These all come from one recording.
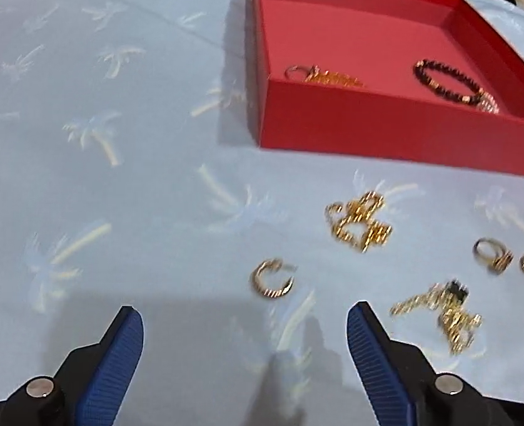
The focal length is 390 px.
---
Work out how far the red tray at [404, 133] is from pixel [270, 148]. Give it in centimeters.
~7.9 cm
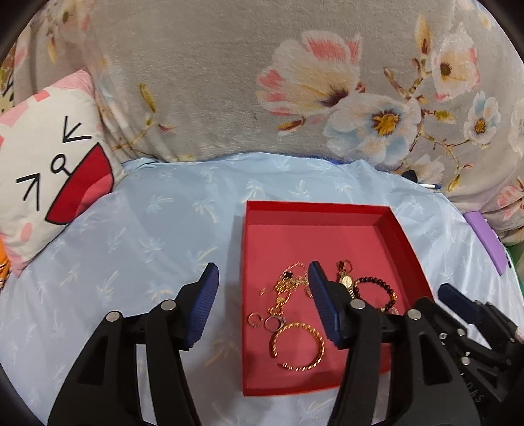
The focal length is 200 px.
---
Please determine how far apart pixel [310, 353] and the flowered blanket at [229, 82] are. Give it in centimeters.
~41.1 cm
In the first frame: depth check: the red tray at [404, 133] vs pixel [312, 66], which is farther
pixel [312, 66]
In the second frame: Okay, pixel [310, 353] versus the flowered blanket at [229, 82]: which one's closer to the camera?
pixel [310, 353]
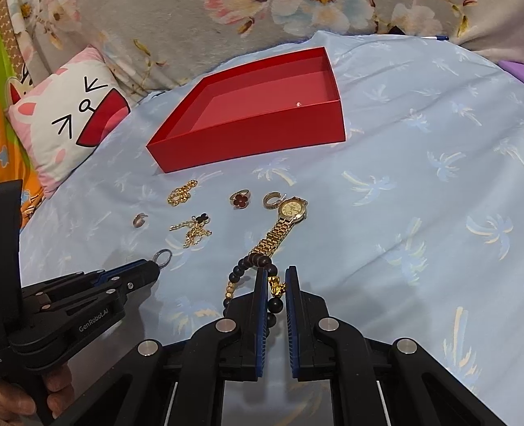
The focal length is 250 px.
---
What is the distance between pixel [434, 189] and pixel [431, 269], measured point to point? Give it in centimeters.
~7.7 cm
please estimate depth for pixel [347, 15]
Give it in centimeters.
~40.8 cm
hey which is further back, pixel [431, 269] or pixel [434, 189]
pixel [434, 189]
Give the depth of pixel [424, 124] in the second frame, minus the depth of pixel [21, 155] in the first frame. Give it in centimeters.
10.5 cm
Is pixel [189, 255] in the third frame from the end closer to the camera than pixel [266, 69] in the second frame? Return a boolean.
true
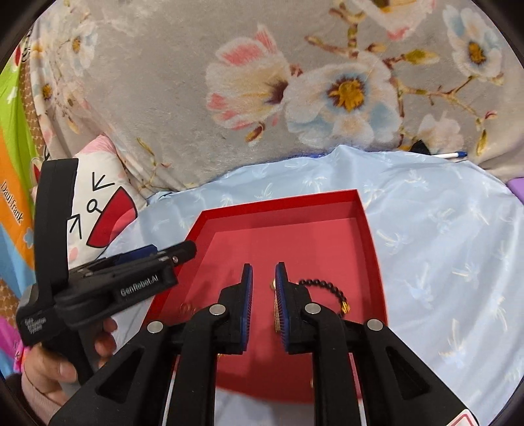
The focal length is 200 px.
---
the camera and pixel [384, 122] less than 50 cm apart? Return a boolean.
true
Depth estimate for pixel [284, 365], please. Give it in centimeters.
~15.7 cm
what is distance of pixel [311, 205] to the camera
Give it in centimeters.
~27.7 cm
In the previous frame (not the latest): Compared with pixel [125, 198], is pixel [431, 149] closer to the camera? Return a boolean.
true
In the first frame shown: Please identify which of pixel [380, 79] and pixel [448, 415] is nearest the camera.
pixel [448, 415]
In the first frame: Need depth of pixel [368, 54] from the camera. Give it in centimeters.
~31.2 cm
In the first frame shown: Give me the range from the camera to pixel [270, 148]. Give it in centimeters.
~22.0 cm
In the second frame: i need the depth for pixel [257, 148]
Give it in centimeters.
~41.1 cm
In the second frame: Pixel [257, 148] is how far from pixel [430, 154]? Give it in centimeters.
~43.5 cm
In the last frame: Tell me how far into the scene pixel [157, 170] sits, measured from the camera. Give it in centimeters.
~49.8 cm
